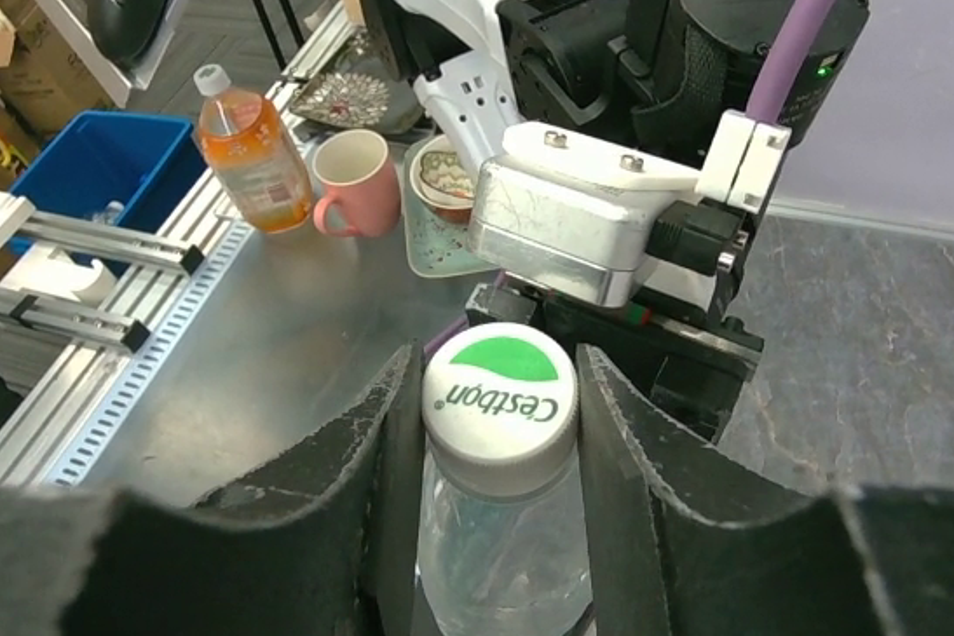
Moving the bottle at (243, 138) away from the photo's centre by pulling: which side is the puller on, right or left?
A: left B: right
A

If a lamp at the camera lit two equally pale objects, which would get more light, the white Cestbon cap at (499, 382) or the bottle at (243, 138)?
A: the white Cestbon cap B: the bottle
A

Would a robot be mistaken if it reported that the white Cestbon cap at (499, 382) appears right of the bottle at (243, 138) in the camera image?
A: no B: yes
A

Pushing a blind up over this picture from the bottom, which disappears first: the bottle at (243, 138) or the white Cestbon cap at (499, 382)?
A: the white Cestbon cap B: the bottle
A

